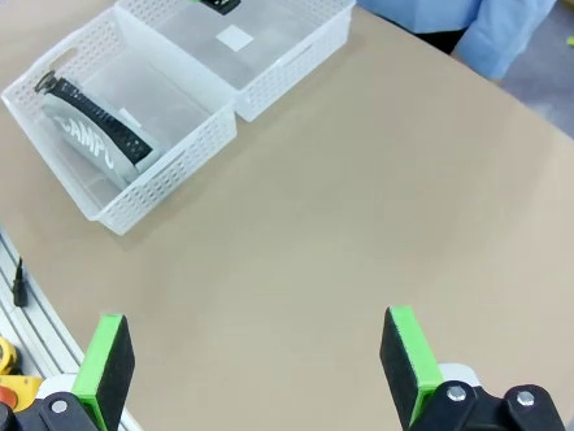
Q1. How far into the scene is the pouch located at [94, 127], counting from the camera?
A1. Close to 50.1 cm.

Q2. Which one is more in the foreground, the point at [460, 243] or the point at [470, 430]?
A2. the point at [470, 430]

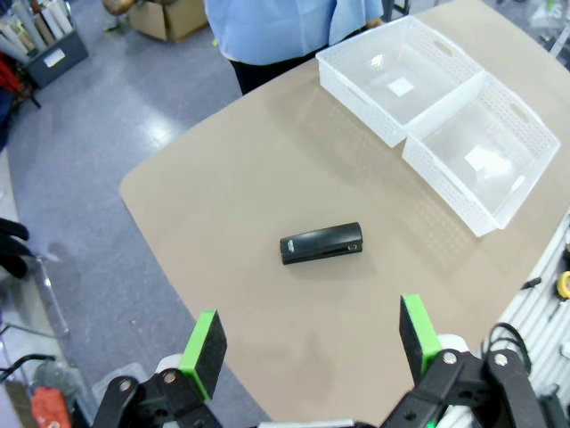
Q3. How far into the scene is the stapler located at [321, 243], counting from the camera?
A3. Close to 43.5 cm.

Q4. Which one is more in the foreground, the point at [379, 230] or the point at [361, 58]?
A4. the point at [379, 230]

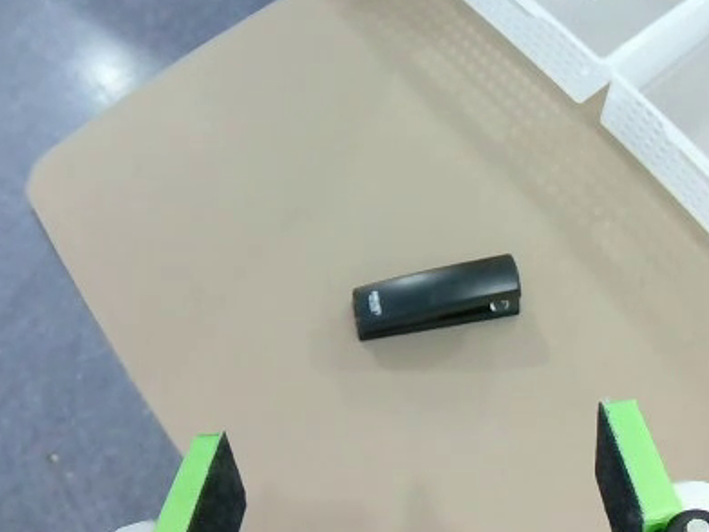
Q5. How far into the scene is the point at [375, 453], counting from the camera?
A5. Close to 44.3 cm.

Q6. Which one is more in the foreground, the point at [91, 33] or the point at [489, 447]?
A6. the point at [489, 447]

